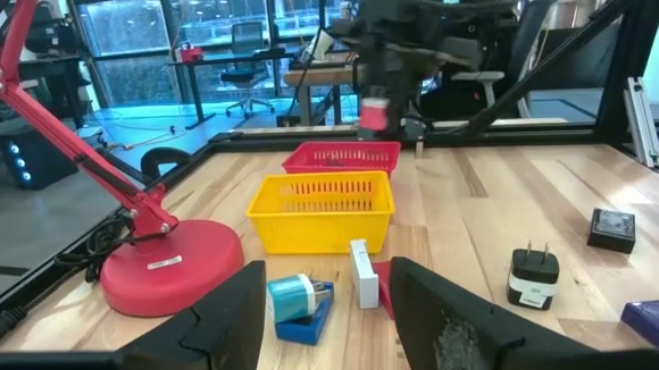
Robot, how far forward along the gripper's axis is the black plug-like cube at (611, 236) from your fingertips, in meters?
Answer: About 0.230 meters.
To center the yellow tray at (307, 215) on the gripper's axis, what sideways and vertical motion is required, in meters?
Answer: Left: 0.002 meters and down: 0.078 meters.
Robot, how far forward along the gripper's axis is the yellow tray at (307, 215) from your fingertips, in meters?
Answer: About 0.248 meters.
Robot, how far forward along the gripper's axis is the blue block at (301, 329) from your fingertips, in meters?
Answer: About 0.143 meters.
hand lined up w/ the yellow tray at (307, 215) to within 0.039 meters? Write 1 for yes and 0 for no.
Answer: 0
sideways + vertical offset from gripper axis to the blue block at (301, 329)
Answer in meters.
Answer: Left: 0.008 meters and down: 0.134 meters.
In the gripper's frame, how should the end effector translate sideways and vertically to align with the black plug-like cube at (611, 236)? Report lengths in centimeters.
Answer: Right: 29.7 centimeters and down: 9.3 centimeters.
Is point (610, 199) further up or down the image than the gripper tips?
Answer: Up.
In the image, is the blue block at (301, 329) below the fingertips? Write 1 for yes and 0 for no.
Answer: 1.
